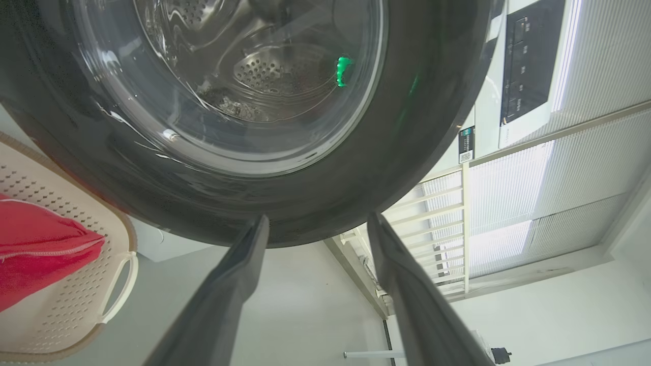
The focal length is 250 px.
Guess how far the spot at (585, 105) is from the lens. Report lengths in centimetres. 137.7 centimetres
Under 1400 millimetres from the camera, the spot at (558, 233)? no
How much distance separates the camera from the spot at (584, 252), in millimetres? 2507 millimetres
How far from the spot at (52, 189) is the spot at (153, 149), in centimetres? 21.3 centimetres
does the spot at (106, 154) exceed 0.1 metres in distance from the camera yes
